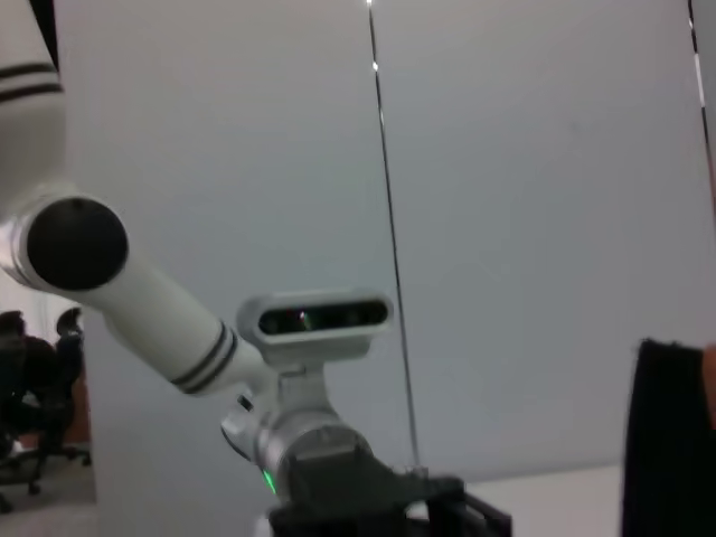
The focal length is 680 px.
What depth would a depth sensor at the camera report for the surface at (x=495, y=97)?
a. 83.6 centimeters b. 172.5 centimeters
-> a
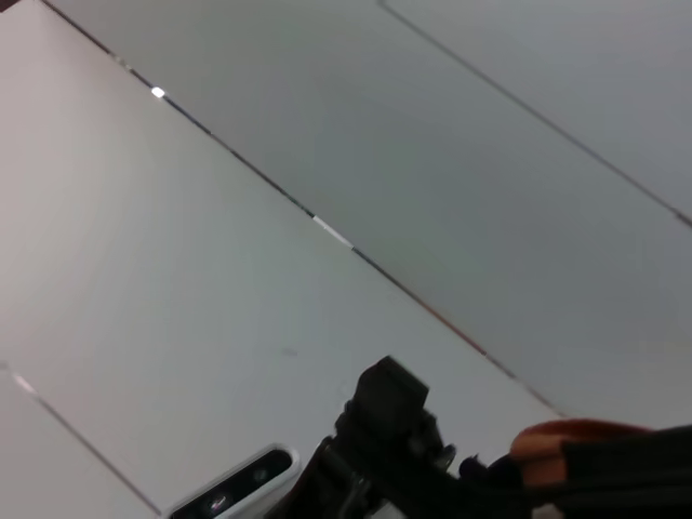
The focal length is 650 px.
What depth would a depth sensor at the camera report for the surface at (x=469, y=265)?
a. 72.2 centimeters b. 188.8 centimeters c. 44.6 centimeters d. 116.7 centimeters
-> a
